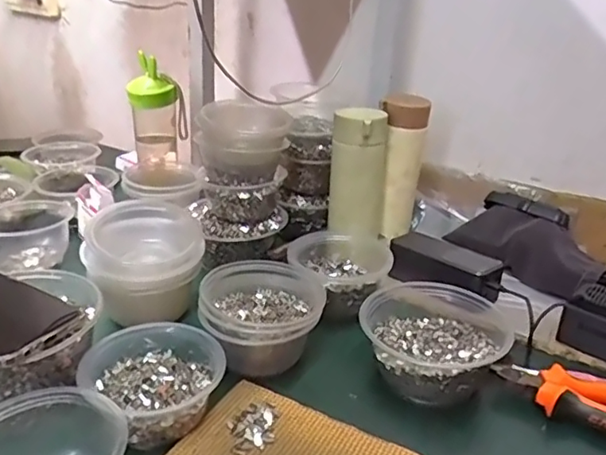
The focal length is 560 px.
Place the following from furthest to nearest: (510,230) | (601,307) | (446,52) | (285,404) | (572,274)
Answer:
(446,52)
(510,230)
(572,274)
(601,307)
(285,404)

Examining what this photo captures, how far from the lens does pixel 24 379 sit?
16.78 inches

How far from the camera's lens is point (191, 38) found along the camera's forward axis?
90.1 centimetres

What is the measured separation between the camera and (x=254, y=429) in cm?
45.5

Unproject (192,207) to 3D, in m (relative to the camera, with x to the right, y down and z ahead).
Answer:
(-0.143, -0.026, 0.728)

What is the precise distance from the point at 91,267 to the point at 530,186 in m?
0.565

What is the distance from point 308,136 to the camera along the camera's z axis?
72.4 centimetres

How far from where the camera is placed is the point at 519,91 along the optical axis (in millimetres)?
765

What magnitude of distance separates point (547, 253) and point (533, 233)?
2.8cm

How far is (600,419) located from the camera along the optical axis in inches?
18.46

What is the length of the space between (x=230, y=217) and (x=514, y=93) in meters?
0.428

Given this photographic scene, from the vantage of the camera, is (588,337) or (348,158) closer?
(588,337)

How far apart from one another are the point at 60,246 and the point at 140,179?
7.94 inches

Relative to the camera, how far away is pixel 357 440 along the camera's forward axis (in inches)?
17.76

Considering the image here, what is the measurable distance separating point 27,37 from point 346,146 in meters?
0.954

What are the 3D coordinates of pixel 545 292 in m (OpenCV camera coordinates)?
(0.288, 0.077, 0.665)

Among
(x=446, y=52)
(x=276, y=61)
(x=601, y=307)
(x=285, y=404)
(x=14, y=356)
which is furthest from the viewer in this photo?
(x=276, y=61)

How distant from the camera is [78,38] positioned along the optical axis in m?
1.173

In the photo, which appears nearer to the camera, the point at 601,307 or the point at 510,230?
the point at 601,307

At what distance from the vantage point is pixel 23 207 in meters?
0.754

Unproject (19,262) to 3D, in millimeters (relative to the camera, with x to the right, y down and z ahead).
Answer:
(-357, 44, 707)

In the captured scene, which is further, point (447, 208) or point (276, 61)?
point (276, 61)

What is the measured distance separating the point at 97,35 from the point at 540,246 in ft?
3.079
